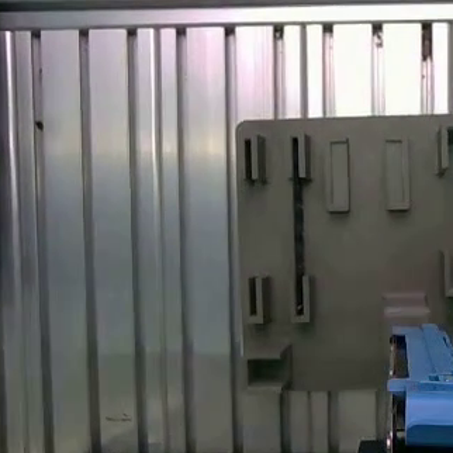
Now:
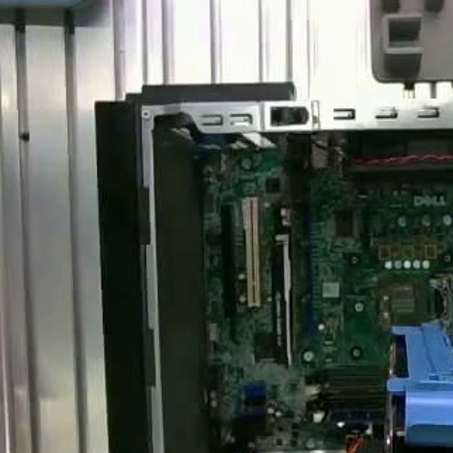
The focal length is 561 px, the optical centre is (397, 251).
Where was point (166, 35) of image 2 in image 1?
[45, 340]
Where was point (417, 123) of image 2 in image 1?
out of view
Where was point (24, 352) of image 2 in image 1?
out of view
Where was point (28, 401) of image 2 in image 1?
out of view
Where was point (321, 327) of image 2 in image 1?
out of view
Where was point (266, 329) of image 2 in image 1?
out of view
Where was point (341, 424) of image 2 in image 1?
out of view
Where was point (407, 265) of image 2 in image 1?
out of view
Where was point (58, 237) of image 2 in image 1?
out of view
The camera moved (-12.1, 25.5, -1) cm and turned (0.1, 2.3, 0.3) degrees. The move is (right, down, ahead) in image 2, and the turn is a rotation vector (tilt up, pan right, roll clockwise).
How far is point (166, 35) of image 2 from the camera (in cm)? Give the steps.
Same point in image 1: (45, 340)
Lens distortion: too large to triangulate
Depth by eye ≈ 45.9 cm
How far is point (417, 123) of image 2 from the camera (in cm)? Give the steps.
Same point in image 1: out of view, so can't triangulate
Depth by eye ≈ 29.2 cm
